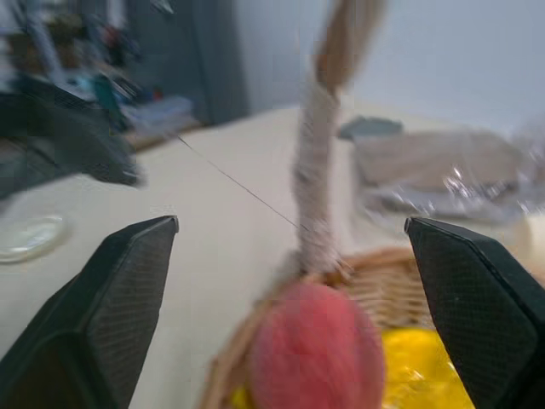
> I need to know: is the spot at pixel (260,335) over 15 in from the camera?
No.
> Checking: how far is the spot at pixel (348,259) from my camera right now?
205 mm.
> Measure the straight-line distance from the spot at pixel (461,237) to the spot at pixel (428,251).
15 mm.
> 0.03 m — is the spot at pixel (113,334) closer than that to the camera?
No.
